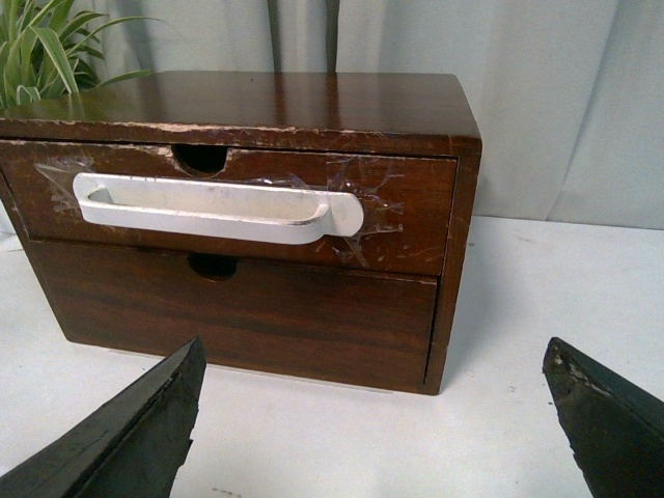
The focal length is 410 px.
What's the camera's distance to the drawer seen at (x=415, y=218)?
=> Approx. 10.0 in.
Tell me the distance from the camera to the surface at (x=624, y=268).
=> Approx. 19.6 in.
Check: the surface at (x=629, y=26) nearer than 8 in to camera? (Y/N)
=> N.
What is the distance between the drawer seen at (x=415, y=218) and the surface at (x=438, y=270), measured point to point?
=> Approx. 1.6 in.
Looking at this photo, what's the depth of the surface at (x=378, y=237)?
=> Approx. 10.5 in.
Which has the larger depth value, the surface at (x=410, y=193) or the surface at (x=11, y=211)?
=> The surface at (x=11, y=211).
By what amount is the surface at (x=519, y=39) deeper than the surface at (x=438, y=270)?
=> Approx. 7.7 in.
